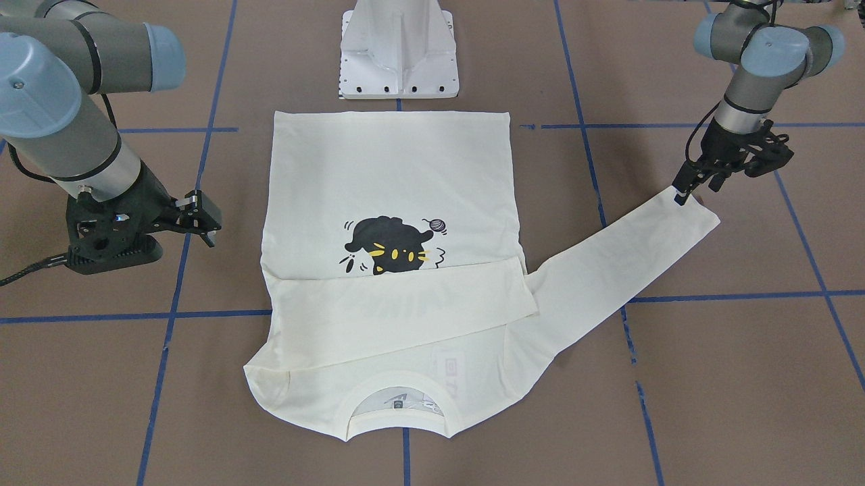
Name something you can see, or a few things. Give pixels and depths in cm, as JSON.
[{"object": "cream long-sleeve cat shirt", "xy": [400, 286], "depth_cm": 84.1}]
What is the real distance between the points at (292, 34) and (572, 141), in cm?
69.4
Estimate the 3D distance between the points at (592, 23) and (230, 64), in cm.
87.5
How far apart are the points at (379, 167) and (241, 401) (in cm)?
50.1
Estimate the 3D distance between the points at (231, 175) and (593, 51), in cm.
87.6
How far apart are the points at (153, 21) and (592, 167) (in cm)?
105.9
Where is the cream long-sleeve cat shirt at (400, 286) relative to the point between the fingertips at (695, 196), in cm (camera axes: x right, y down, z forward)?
-58.3, 17.3, -9.2
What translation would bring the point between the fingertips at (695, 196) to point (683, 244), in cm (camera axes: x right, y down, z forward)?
-3.3, 9.6, -1.9
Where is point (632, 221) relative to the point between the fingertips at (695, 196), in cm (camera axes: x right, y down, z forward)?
-12.8, 5.2, -0.8
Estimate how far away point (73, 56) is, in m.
0.465
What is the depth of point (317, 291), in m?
0.829
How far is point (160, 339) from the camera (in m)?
0.791
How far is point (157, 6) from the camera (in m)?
1.118
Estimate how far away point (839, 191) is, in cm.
98.5
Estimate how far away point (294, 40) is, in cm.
108.7
